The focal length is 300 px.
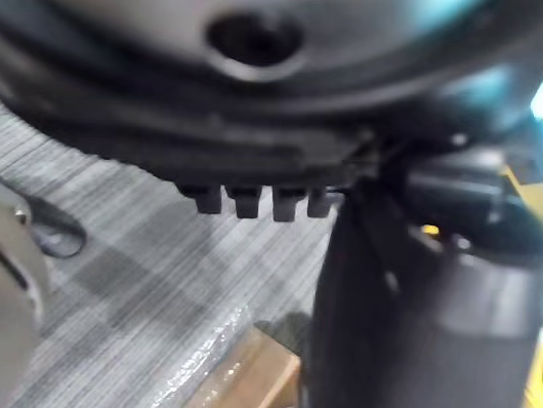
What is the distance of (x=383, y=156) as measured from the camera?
5.8 centimetres

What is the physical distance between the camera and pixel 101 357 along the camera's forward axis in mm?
511

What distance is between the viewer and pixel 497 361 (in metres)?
0.045

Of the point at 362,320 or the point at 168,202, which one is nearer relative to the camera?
the point at 362,320

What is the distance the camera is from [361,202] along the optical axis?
0.062 m

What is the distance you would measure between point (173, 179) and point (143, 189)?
52.3cm

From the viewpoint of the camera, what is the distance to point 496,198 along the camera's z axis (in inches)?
2.05

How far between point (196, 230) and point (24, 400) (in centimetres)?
38.2

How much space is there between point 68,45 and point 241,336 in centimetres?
60.5

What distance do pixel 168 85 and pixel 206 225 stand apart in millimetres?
558

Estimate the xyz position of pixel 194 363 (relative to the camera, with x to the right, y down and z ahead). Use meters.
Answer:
(-0.149, 0.308, 0.570)

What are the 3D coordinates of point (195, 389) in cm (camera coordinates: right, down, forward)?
(-14.2, 34.4, 54.5)

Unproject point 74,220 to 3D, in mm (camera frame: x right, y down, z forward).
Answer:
(-328, 29, 510)

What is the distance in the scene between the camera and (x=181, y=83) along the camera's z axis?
49mm

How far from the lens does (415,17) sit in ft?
0.134

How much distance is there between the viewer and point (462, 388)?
1.80 inches

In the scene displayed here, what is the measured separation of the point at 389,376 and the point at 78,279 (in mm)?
579

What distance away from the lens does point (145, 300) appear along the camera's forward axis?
0.543 m

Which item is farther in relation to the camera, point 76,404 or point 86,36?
point 76,404

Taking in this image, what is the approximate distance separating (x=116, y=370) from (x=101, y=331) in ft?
0.246
